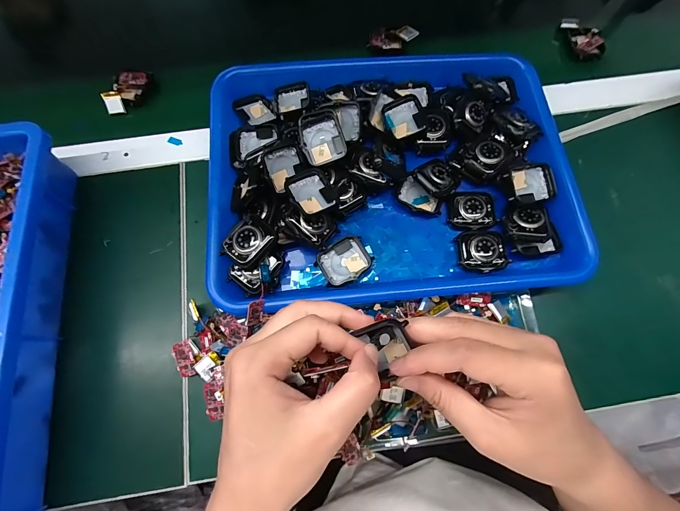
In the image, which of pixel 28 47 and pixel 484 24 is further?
pixel 28 47

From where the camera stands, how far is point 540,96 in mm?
322

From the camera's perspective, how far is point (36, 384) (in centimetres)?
24.6

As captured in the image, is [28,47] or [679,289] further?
[28,47]

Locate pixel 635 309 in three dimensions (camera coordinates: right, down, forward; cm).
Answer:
(27.4, 5.0, 29.6)

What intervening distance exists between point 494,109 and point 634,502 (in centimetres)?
31.7

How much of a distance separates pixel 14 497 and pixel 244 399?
21.1 cm

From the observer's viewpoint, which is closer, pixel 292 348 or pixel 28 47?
pixel 292 348

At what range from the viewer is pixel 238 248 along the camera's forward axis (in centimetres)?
26.0

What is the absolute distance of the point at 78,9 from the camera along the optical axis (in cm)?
143.9

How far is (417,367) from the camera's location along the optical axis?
0.576ft

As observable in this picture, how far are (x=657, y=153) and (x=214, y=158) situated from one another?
18.06 inches

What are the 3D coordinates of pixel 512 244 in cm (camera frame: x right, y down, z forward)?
(15.4, -1.0, 28.6)

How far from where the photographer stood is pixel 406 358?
18.3cm

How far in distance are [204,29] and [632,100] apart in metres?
2.57

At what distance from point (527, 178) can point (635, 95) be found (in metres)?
0.20

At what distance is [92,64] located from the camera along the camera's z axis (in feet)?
5.00

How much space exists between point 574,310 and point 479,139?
0.18 meters

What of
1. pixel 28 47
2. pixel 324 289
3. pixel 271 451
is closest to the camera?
pixel 271 451

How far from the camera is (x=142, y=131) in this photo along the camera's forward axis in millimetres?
1744

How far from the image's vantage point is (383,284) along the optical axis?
28.1cm

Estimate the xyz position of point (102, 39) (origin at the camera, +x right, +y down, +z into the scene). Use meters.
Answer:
(-1.173, -1.063, 1.575)

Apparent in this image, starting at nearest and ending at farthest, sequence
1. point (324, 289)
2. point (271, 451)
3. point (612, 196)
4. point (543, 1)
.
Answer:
point (271, 451) → point (324, 289) → point (612, 196) → point (543, 1)
